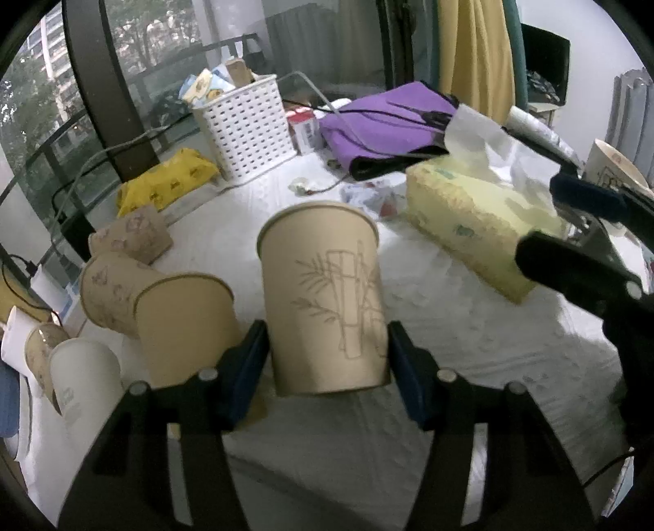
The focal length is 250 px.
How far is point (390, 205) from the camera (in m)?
0.210
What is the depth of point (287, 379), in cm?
8.8
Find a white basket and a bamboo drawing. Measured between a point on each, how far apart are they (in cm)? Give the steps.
White basket: at (249, 127), depth ≈ 24.5 cm
Bamboo drawing: at (327, 302), depth ≈ 9.6 cm
Offset in the image plane ≈ 19.1 cm
Depth offset = 24.5 - 9.6 = 14.9 cm
Straight-line distance = sqrt(offset in the image plane^2 + depth offset^2) = sqrt(19.1^2 + 14.9^2) = 24.2 cm
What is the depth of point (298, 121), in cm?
27.1
